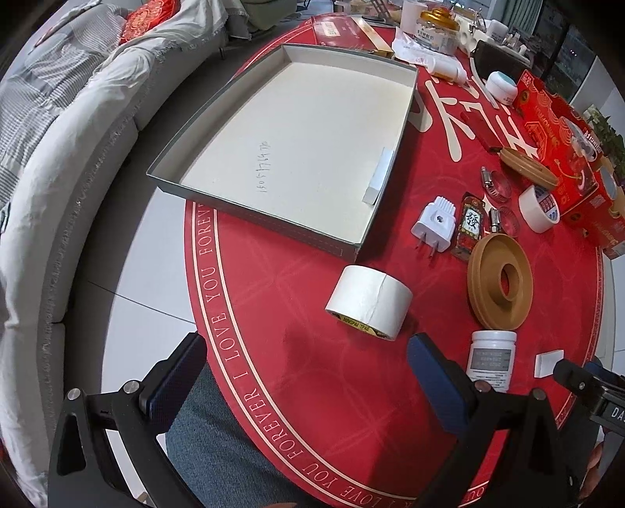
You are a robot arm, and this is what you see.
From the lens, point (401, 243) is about 17.9 cm away.
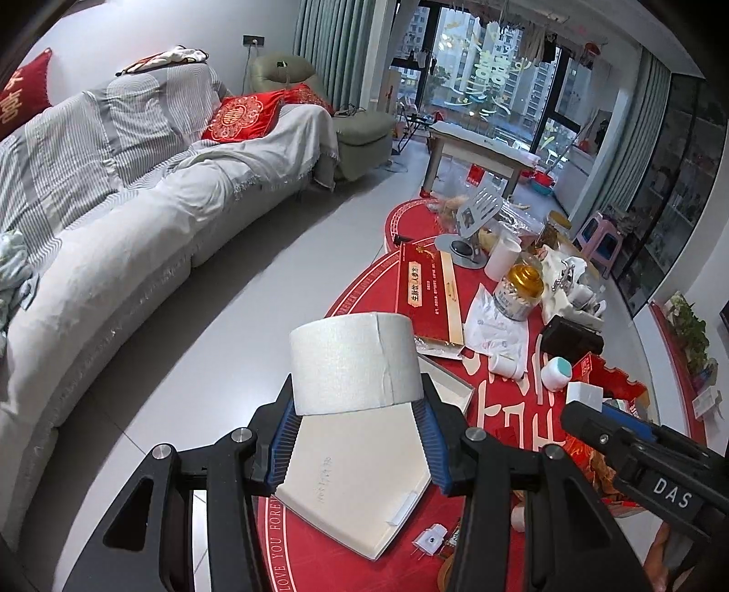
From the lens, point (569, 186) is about 240.6 cm away.
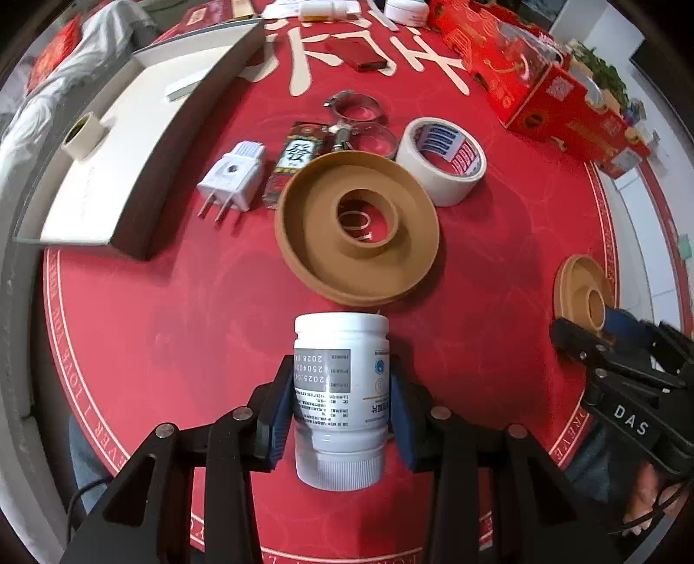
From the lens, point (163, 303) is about 12.8 cm away.
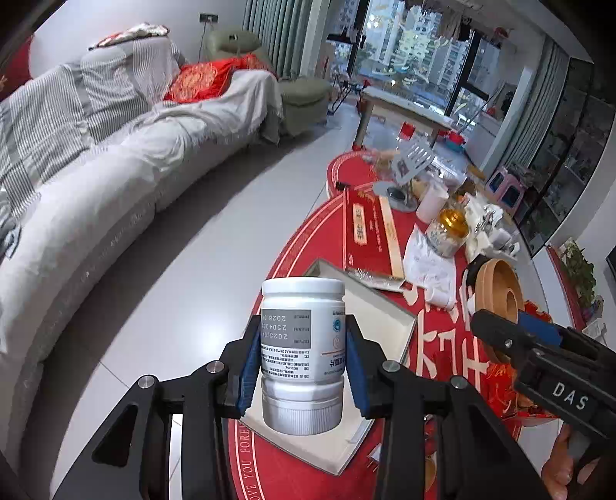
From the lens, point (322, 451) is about 24.4 cm away.
